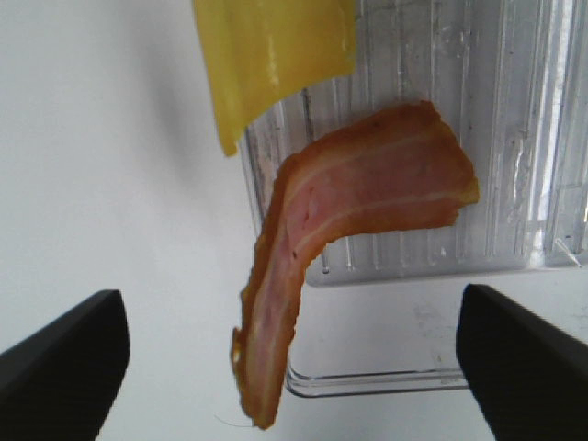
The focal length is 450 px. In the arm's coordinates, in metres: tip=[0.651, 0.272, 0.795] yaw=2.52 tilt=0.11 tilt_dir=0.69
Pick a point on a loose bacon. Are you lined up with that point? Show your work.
Loose bacon: pixel (358, 197)
Where the gripper would land: (293, 271)
Error right in the image ~ 0.024 m
Error up in the image ~ 0.008 m
Image right, in the arm's axes = (cos(yaw), sin(yaw)) = (cos(2.52), sin(2.52)) = (-0.813, 0.582)
Image up, in the arm's axes = (-sin(yaw), cos(yaw)) = (-0.582, -0.813)
Move = error right * image right + error up * image up = 0.024 * (-0.813, 0.582) + 0.008 * (-0.582, -0.813) = (-0.024, 0.007) m
Goal = tip + move = (0.651, 0.272) + (-0.024, 0.007) = (0.627, 0.279) m
Distance to move = sqrt((-0.024)**2 + 0.007**2) = 0.025 m
Lined up (within 0.02 m)? 0.025 >= 0.02, so no
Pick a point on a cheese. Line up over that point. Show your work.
Cheese: pixel (267, 47)
Where the gripper would land: (293, 271)
Error right in the image ~ -0.008 m
Error up in the image ~ 0.064 m
Image right, in the arm's axes = (cos(yaw), sin(yaw)) = (cos(2.52), sin(2.52)) = (-0.813, 0.582)
Image up, in the arm's axes = (-sin(yaw), cos(yaw)) = (-0.582, -0.813)
Move = error right * image right + error up * image up = -0.008 * (-0.813, 0.582) + 0.064 * (-0.582, -0.813) = (-0.031, -0.057) m
Goal = tip + move = (0.651, 0.272) + (-0.031, -0.057) = (0.620, 0.215) m
Distance to move = sqrt((-0.031)**2 + (-0.057)**2) = 0.065 m
Lined up before the move (within 0.02 m)? 0.065 >= 0.02, so no
